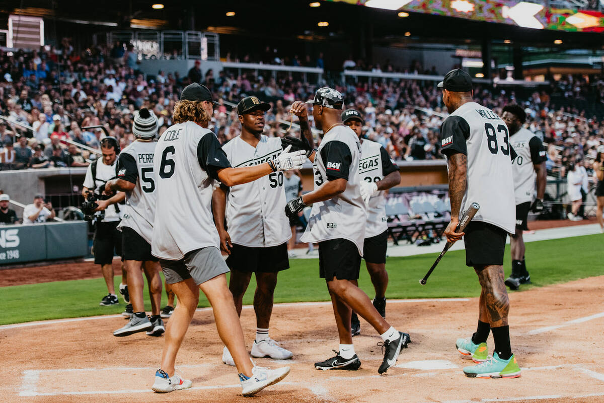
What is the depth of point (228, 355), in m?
5.81
